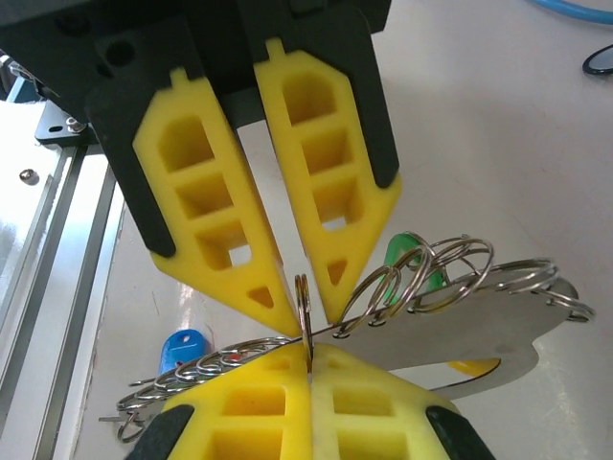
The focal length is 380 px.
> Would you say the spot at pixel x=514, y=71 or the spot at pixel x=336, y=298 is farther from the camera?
It would be the spot at pixel x=514, y=71.
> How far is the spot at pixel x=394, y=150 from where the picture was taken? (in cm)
Estimated at 8.6 cm.
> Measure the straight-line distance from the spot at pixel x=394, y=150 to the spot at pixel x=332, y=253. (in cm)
Estimated: 2.7 cm.
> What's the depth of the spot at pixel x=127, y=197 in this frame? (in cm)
Estimated at 8.2 cm.
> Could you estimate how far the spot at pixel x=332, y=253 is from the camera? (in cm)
That's 8.7 cm.
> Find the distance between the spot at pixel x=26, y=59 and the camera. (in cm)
That's 8.1 cm.
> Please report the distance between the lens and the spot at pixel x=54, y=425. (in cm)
Looks like 18.8 cm.
